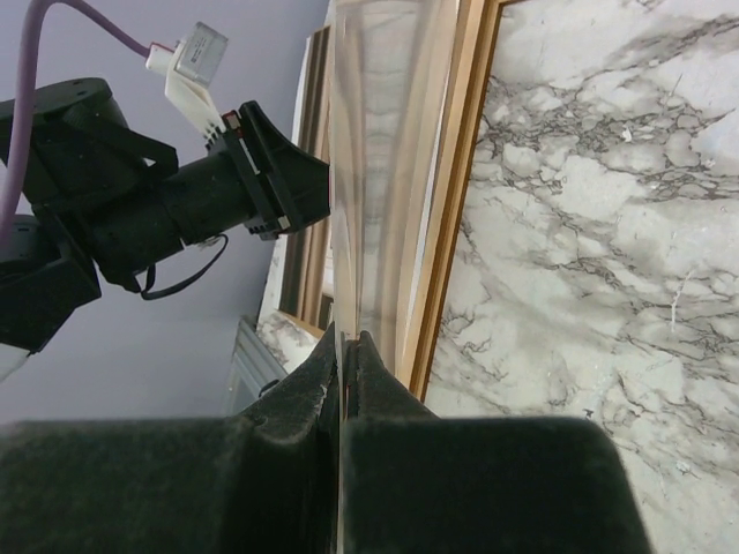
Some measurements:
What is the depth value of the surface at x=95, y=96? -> 25.8 cm
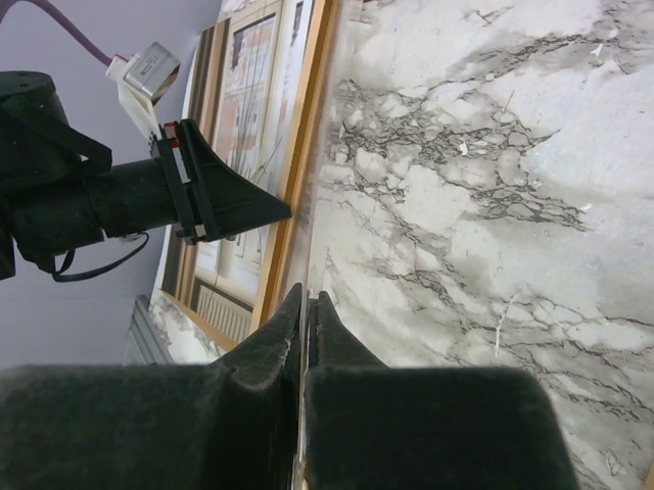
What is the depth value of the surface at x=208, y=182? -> 33.0 cm
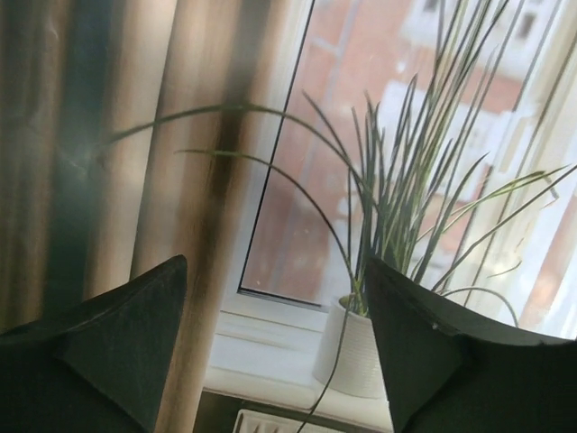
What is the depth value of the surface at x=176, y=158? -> 14.9 cm
